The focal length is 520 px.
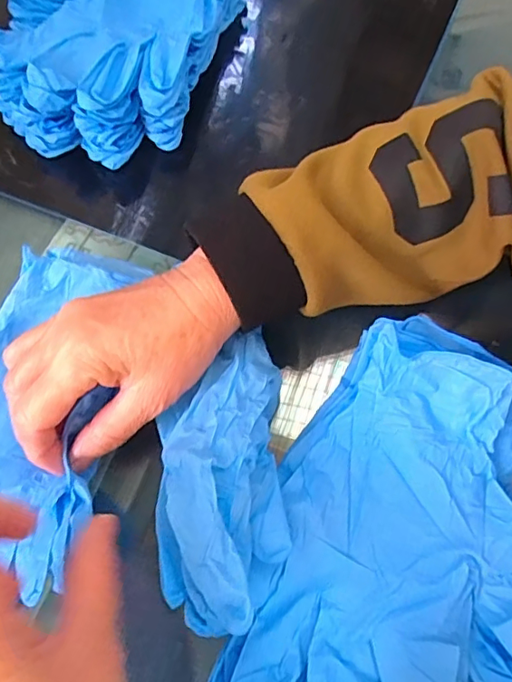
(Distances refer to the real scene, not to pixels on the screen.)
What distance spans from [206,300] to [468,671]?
0.725 feet

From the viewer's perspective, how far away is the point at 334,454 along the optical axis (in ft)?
0.963

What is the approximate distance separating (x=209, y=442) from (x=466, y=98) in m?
0.255

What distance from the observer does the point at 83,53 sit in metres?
0.388

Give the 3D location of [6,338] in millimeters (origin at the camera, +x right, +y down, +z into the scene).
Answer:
(-154, -2, 326)

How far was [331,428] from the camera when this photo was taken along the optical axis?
0.296 metres

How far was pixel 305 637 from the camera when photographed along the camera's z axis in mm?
247

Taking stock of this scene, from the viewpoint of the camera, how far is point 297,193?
278 millimetres

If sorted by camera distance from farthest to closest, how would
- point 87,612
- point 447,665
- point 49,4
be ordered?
point 49,4, point 447,665, point 87,612

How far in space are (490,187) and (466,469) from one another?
15.7 cm

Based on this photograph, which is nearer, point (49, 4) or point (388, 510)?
point (388, 510)

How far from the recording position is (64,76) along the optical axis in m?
0.364

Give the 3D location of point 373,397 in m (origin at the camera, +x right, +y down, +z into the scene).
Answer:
(0.065, 0.031, 0.290)

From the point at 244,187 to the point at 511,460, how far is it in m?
0.221

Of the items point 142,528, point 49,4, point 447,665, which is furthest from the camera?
point 49,4

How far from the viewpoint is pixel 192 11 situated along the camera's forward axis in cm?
42.5

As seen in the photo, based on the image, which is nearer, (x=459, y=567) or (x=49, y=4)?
(x=459, y=567)

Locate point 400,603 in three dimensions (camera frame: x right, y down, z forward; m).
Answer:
(0.069, 0.124, 0.248)

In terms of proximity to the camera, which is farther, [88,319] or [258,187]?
[258,187]

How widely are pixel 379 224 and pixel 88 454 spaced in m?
0.205

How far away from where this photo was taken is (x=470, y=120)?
0.972 feet

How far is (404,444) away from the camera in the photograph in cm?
28.0

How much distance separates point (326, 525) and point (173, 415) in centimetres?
10.6
